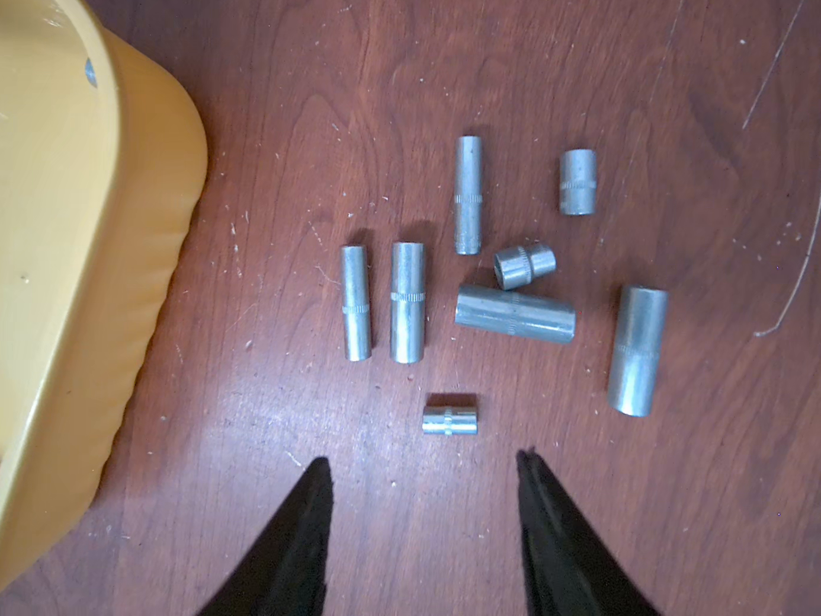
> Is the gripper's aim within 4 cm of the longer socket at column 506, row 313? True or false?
true
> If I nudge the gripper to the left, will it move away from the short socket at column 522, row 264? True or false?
true
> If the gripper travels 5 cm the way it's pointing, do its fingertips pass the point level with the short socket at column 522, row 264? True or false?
false
